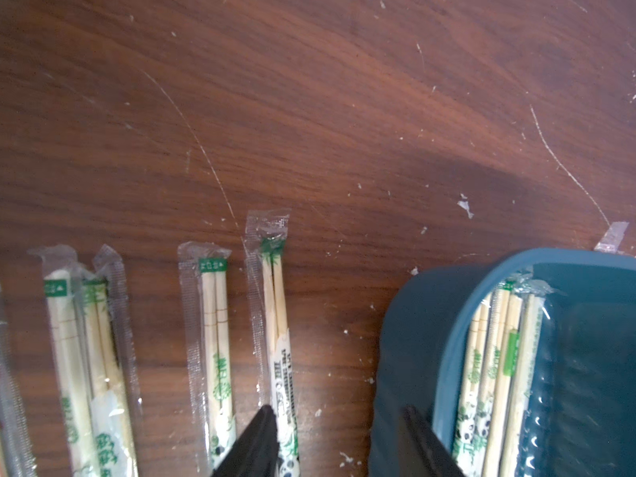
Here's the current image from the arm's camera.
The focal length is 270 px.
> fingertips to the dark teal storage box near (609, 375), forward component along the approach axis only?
55 mm
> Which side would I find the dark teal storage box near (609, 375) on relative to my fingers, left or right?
right
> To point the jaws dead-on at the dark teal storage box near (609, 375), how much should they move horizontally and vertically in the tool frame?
170 mm right and 47 mm down
